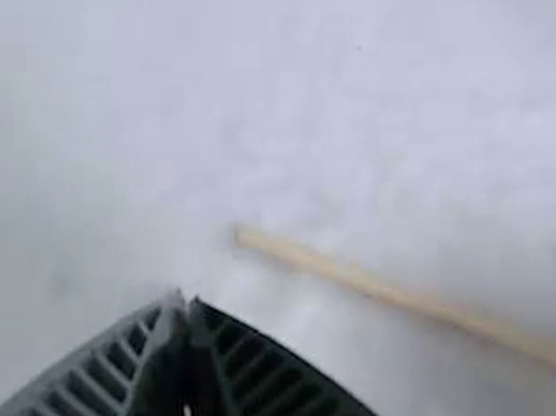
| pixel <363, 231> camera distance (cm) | 22 |
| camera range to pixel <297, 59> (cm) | 25 |
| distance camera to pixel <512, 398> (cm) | 21 |
